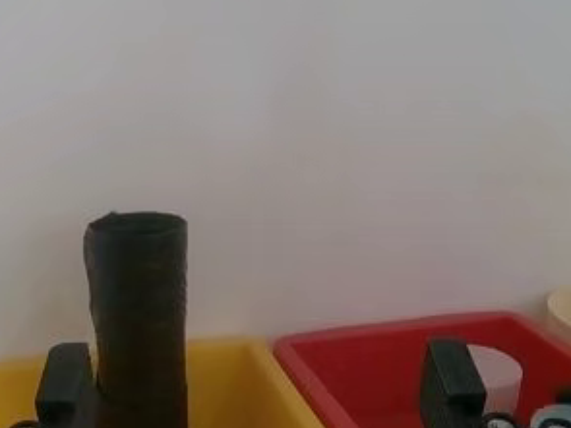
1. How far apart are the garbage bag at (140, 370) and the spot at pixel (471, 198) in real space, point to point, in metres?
0.26 m.
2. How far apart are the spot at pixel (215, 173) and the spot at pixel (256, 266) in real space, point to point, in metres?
0.07 m.
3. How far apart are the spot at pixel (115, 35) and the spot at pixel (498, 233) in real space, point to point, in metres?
0.29 m.
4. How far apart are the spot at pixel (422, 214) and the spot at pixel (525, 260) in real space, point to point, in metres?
0.10 m.
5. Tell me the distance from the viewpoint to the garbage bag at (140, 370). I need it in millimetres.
392 mm.
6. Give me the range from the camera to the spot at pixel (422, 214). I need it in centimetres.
51 cm.
